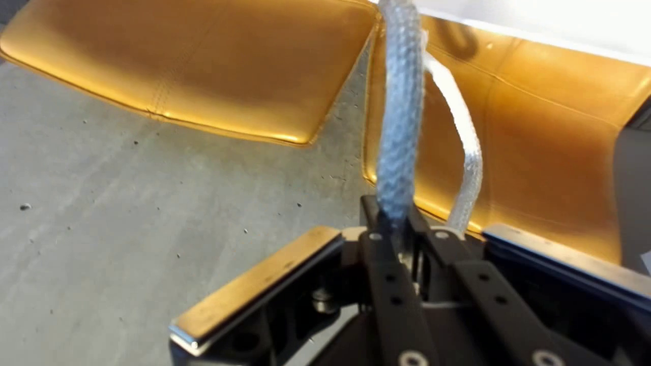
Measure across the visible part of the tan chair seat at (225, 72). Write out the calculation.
True size ≈ 33.6 cm
Endpoints: (39, 72), (349, 72)
Apparent size = 349 − 39 = 310 px
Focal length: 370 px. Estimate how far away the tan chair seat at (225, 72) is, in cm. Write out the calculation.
Depth = focal length × true size / apparent size = 370 × 33.6 / 310 = 40.1 cm
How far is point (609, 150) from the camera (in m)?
0.558
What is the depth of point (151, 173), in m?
0.483
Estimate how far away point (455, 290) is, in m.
0.102
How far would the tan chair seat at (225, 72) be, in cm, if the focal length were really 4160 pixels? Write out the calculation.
Depth = focal length × true size / apparent size = 4160 × 33.6 / 310 = 450.9 cm
